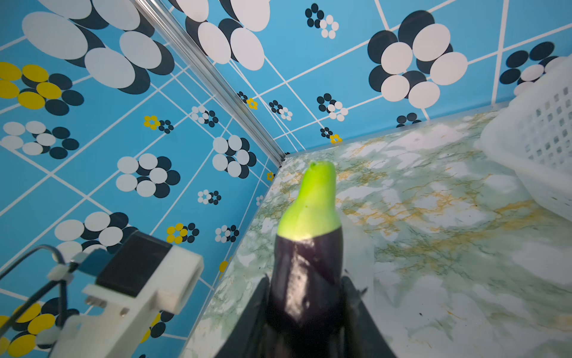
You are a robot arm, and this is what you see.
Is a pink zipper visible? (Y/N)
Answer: N
